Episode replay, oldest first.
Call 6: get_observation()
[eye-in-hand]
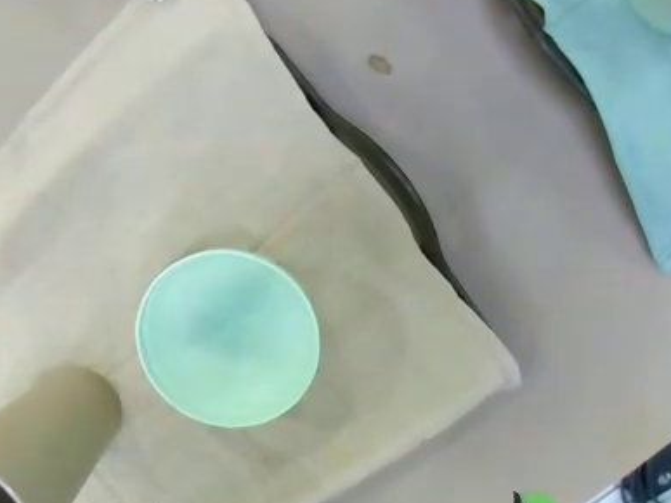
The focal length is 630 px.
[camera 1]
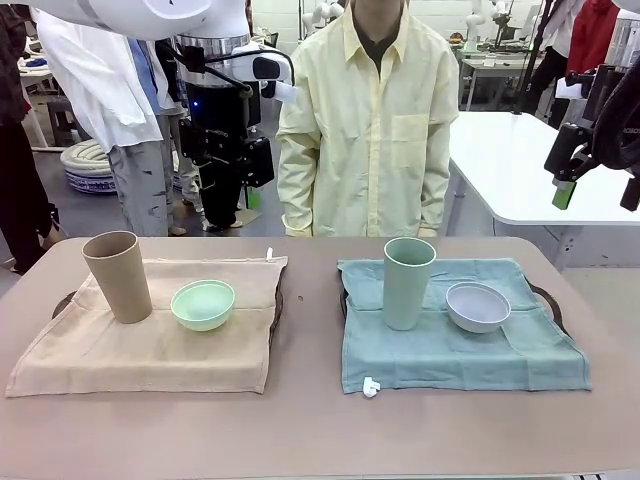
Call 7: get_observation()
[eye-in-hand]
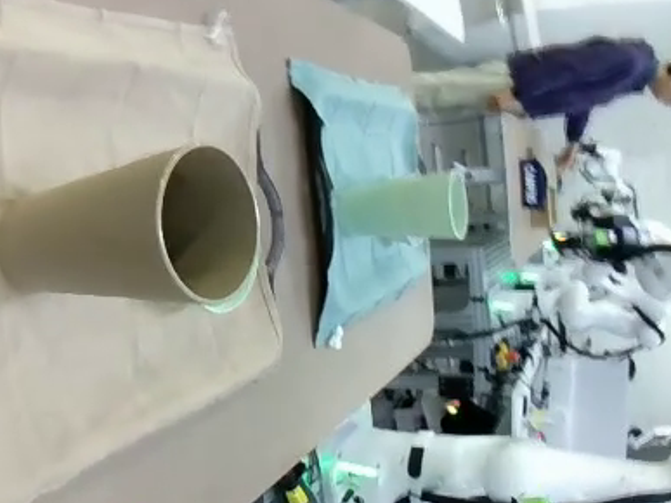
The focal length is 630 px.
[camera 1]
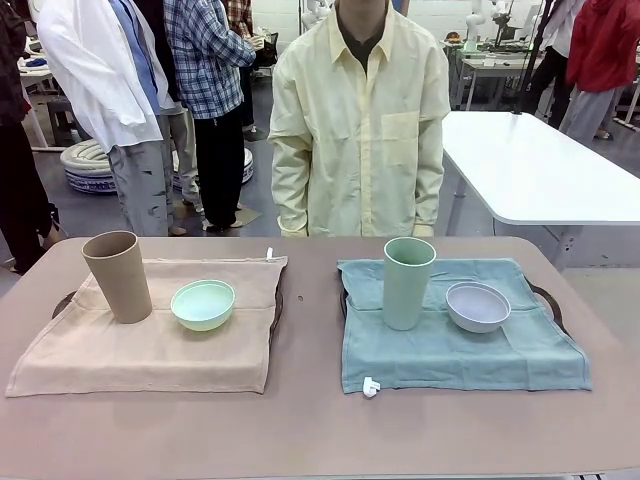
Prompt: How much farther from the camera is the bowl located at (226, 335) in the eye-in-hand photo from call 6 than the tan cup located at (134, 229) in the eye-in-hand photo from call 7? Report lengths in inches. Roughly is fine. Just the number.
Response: 3

